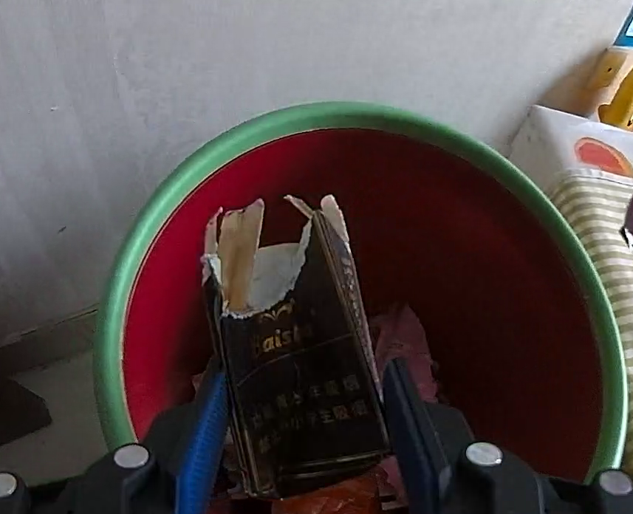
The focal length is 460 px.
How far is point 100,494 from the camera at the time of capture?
0.062 meters

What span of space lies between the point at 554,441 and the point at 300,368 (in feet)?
0.568

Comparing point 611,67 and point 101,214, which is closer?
point 101,214

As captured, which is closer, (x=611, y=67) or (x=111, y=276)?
(x=111, y=276)

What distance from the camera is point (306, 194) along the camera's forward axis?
0.270 m

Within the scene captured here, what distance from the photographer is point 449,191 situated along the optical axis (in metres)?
0.260

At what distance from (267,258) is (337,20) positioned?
0.316 meters

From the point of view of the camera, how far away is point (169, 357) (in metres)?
0.239

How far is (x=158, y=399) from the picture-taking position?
209 millimetres

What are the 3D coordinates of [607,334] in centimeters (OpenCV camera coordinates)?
(14.7, 3.9, 19.3)

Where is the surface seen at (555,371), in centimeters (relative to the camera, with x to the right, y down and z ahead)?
(13.6, 6.5, 22.8)

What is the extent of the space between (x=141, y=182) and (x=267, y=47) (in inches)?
7.36

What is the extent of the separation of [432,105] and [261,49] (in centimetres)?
25.3

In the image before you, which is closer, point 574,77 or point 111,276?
point 111,276

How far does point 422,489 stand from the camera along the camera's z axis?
0.247 ft

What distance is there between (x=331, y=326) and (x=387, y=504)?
221 millimetres

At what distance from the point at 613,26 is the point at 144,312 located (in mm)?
739

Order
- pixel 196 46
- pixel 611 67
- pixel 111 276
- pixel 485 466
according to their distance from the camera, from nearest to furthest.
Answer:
pixel 485 466, pixel 111 276, pixel 196 46, pixel 611 67

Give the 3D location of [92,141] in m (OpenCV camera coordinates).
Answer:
(-0.200, -0.104, 0.364)

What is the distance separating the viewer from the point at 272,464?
111mm

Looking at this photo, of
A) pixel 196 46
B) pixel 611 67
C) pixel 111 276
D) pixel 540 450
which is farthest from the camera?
pixel 611 67

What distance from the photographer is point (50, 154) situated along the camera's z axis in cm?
35.2

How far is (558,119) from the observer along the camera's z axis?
324mm
